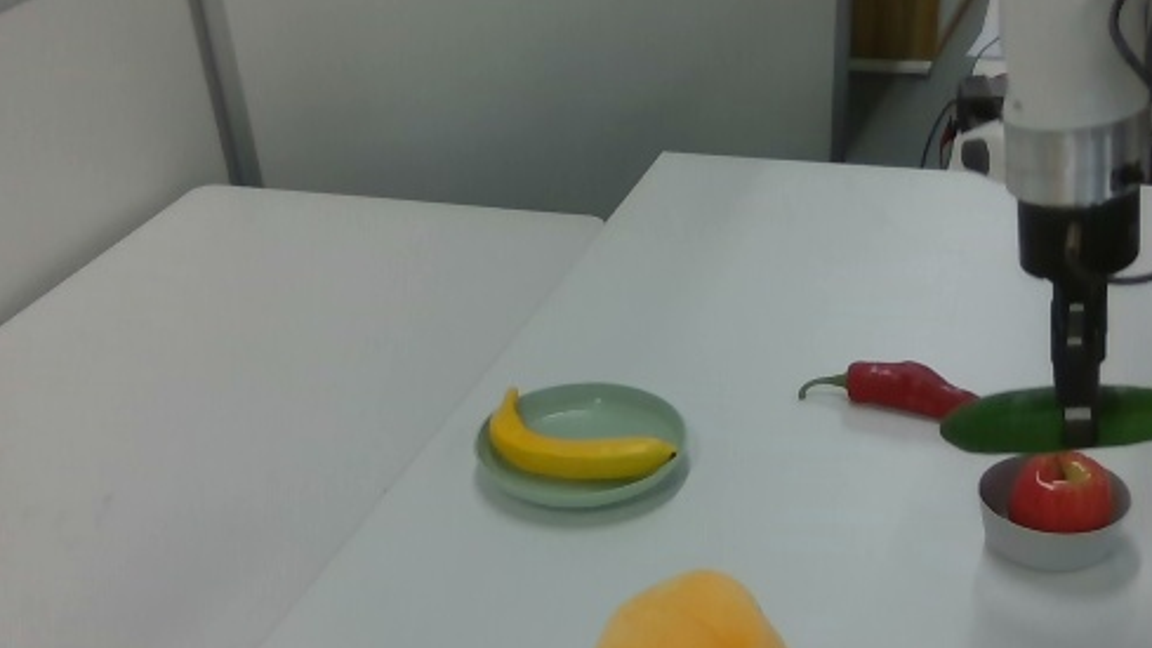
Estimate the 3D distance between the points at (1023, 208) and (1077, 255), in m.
0.048
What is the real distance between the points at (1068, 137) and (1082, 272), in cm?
9.1
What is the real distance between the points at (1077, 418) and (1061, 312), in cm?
8.3
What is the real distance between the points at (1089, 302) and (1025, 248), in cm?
5.4
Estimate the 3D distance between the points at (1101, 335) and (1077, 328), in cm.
3.8
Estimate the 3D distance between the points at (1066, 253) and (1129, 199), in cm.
5.1
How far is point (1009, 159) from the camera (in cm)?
90.8
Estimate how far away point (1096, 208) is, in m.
0.916
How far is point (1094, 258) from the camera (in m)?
0.911
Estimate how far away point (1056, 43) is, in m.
0.838
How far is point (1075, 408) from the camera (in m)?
0.973
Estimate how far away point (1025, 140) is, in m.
0.884
